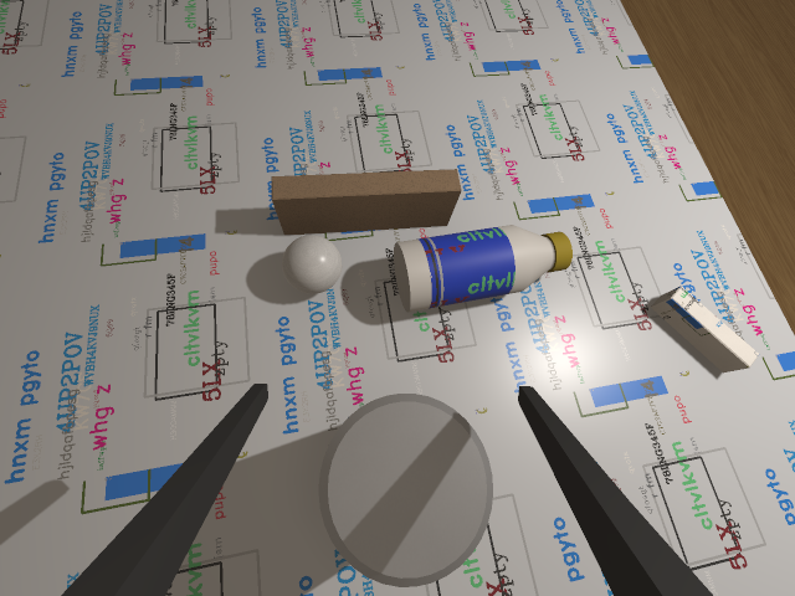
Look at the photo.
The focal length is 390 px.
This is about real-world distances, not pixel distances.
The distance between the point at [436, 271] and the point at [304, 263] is 8.9 cm.
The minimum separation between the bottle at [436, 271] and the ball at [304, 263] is 4.0 cm.
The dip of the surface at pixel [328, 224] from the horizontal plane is 90°.
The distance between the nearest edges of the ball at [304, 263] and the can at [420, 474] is 9.1 cm.
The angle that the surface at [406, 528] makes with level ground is 0°.
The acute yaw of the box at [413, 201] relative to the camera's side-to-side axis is 7°.
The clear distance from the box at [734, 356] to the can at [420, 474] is 21.0 cm.
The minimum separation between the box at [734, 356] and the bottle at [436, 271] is 8.4 cm.
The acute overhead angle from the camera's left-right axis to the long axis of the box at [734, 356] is 47°.
